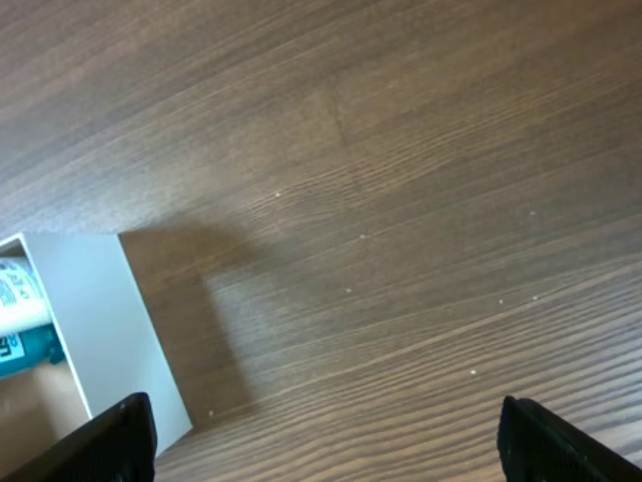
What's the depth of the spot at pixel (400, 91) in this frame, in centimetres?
37.5
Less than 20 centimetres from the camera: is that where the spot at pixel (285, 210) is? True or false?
False
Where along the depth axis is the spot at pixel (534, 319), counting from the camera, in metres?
0.352
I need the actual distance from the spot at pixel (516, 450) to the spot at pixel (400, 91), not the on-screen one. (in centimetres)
32.9
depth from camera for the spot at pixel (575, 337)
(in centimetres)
34.6
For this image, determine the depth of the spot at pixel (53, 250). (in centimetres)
35.3
